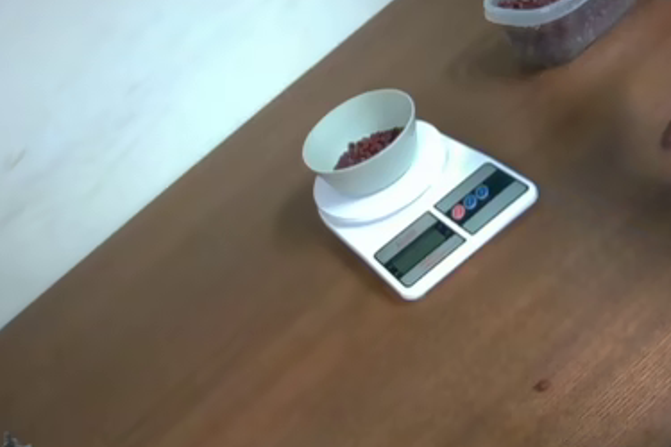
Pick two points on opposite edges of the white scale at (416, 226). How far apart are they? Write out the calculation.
Real size ≈ 15.0 cm
Edges: (354, 250), (472, 151)
Apparent size = sqrt((472 - 354)^2 + (250 - 151)^2) = 154 px
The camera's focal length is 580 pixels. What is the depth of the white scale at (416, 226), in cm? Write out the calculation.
Depth = focal length * real size / apparent size = 580 * 15.0 / 154 = 56.5 cm
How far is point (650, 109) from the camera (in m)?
0.523
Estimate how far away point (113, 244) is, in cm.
86.2
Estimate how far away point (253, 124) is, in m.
0.891
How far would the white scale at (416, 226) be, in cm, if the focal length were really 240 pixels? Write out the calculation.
Depth = focal length * real size / apparent size = 240 * 15.0 / 154 = 23.4 cm
